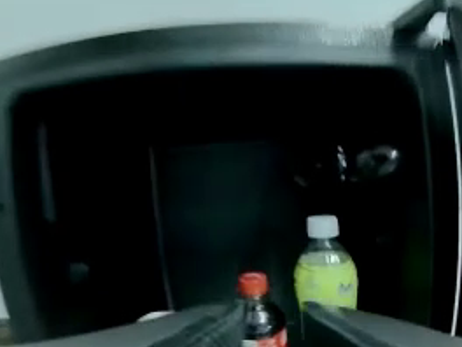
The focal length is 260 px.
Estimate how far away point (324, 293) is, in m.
0.230
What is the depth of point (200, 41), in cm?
16.2
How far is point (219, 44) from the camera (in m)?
0.164
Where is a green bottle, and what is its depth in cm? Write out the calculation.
Pixel: (324, 267)
Edges: (298, 262), (352, 262)
Size in the image = 352 - 298 = 54 px
Real size ≈ 5.2 cm
Distance from the camera = focal length * real size / size in the image = 260 * 5.2 / 54 = 25.0 cm
